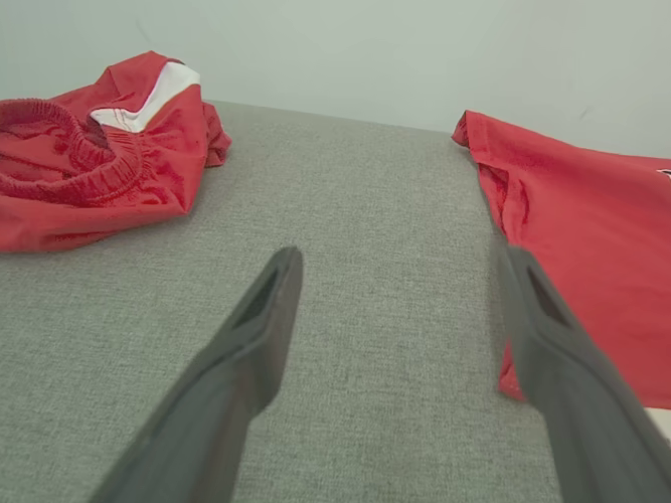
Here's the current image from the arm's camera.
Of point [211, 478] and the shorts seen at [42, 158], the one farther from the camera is the shorts seen at [42, 158].
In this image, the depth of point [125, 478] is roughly 6 cm.
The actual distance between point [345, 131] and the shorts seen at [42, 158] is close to 24 cm.
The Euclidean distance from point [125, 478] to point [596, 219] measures 33 cm.
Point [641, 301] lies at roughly 25 cm from the camera.
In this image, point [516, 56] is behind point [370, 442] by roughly 40 cm.
